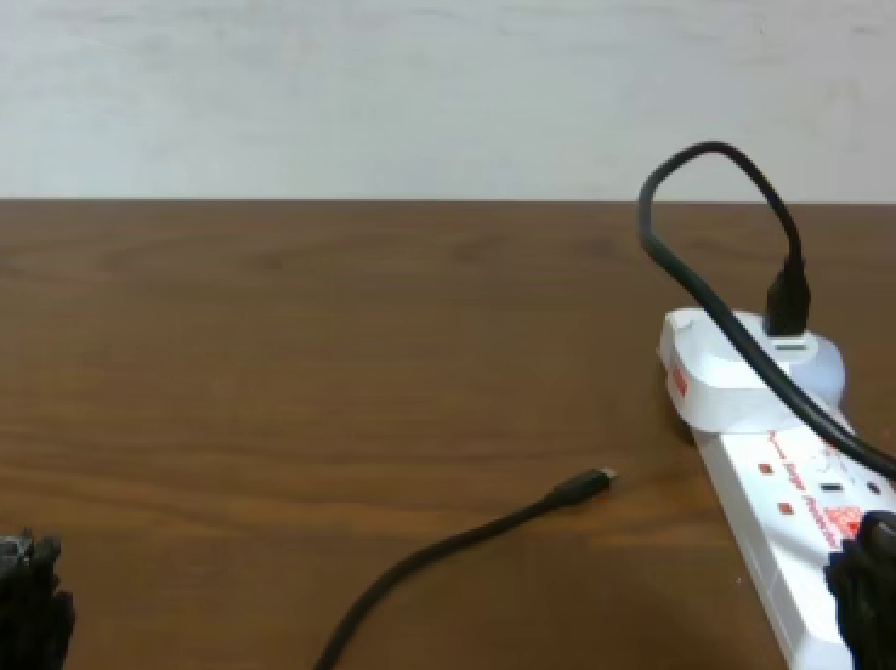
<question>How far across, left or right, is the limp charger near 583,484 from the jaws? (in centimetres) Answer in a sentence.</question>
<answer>The left/right gap between the gripper fingers and the limp charger near 583,484 measures 6.5 centimetres to the right.</answer>
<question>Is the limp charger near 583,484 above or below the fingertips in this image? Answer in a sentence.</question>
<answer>The limp charger near 583,484 appears above the fingertips in the image.</answer>
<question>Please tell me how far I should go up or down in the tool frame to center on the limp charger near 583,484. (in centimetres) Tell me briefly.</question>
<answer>You'd move 13.6 centimetres down.</answer>
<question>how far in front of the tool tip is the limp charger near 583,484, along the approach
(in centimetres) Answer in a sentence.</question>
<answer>The forward offset of the limp charger near 583,484 from the gripper's fingertips along the tool axis is 20.7 centimetres.</answer>
